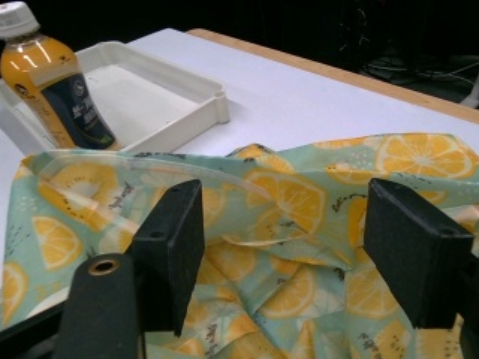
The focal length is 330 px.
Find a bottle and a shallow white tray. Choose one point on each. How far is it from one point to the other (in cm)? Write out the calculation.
Bottle: pixel (39, 68), depth ≈ 26.1 cm
Shallow white tray: pixel (159, 102), depth ≈ 45.9 cm
Gap across the image ≈ 4.3 cm
Depth gap = 45.9 - 26.1 = 19.8 cm
Distance = sqrt(gap across the image^2 + depth gap^2) = sqrt(4.3^2 + 19.8^2) = 20.3 cm
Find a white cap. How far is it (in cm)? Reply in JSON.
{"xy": [9, 17], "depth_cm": 24.4}
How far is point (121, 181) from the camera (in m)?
0.193
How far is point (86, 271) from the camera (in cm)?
6.2
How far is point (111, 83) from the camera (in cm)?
51.6
